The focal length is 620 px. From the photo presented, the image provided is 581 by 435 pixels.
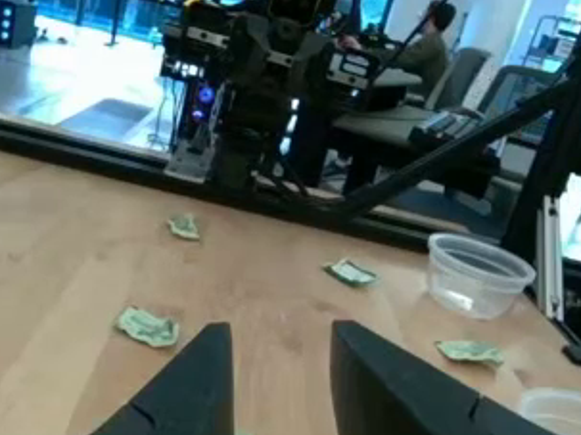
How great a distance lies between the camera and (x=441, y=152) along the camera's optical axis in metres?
0.786

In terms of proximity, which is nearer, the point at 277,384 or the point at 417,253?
the point at 277,384

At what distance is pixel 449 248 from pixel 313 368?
296 millimetres

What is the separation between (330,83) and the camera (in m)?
0.595

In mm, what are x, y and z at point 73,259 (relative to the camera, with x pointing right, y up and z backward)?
(-184, -36, -509)

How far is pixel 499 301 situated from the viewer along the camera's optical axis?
2.089 feet

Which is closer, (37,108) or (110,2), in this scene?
(37,108)

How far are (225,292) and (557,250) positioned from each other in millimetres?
404

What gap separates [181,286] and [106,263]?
2.72 inches

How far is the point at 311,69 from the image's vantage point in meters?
0.575

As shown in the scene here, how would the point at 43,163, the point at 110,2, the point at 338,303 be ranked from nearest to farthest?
the point at 338,303 < the point at 43,163 < the point at 110,2

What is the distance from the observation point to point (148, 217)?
64.8 cm

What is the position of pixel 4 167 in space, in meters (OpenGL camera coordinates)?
(-0.324, 0.057, -0.674)

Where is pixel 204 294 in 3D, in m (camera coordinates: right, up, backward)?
(-0.074, -0.065, -0.518)

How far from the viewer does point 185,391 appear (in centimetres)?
7.6

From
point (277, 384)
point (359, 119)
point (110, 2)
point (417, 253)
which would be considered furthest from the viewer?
point (110, 2)

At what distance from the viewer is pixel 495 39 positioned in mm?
4939

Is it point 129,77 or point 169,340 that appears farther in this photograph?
point 129,77

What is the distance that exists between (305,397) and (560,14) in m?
5.052

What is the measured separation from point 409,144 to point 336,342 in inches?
43.99

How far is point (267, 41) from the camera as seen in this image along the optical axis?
1.903 ft

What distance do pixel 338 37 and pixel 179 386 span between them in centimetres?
55.2

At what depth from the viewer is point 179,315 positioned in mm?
474
